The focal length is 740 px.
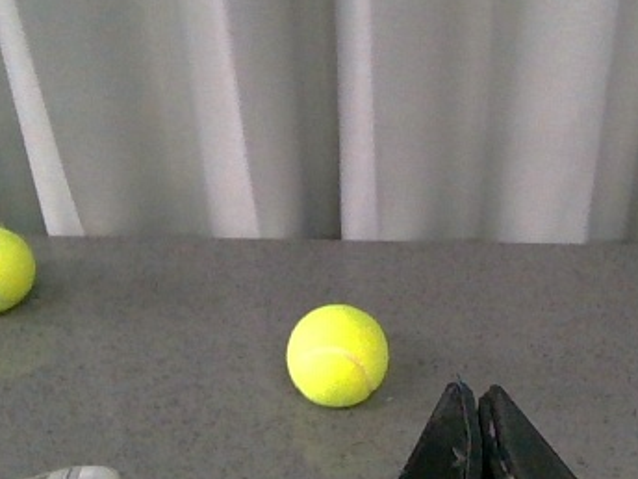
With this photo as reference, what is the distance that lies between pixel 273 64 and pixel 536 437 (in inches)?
22.76

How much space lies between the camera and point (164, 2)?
2.059 ft

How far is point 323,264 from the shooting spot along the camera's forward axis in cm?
66.9

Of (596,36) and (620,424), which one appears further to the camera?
(596,36)

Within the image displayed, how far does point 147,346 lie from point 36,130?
23.1 centimetres

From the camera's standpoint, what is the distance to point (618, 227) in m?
0.704

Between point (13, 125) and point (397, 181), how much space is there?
35.4cm

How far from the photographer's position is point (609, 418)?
1.567ft

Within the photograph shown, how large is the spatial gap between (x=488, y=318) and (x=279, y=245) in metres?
0.215

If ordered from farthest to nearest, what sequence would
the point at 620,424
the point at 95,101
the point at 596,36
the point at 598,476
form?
the point at 95,101 → the point at 596,36 → the point at 620,424 → the point at 598,476

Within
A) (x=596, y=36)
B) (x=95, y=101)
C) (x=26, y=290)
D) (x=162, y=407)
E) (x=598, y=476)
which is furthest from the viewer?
(x=95, y=101)

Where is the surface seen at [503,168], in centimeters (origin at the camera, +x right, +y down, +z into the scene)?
(17.0, -6.6, 66.4)

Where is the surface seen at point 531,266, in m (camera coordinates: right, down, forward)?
(0.191, 0.024, 0.649)

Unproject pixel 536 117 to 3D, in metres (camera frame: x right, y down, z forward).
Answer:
(0.189, -0.106, 0.624)

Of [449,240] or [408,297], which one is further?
[449,240]

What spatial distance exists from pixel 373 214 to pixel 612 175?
22.7 cm

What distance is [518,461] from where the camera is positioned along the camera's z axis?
80mm

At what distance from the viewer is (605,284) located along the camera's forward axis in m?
0.616

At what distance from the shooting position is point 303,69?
0.650 meters

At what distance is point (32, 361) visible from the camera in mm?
568

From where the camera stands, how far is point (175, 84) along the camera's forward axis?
670mm

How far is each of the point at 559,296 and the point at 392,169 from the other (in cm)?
18.2
